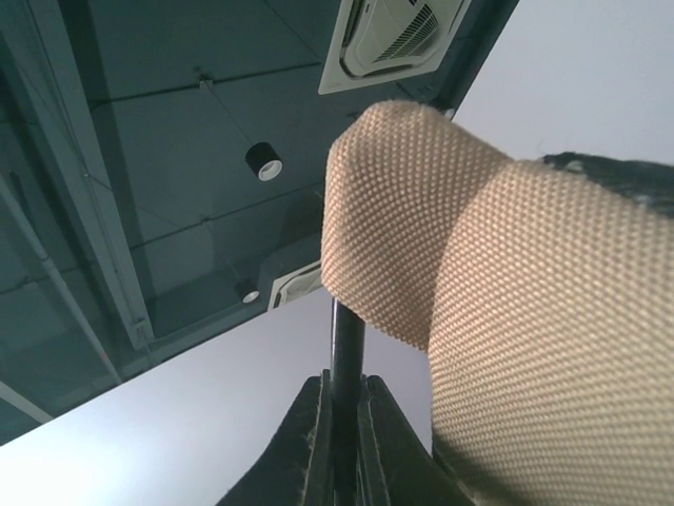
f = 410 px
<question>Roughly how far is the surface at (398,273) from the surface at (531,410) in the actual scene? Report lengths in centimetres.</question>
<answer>3.3 centimetres.</answer>
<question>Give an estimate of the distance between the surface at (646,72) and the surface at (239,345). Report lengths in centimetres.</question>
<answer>80.5 centimetres.</answer>
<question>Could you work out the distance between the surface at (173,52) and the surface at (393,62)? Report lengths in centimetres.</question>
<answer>129.5 centimetres.</answer>
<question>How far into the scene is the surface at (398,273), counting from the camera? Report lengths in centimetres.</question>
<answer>8.2 centimetres.</answer>
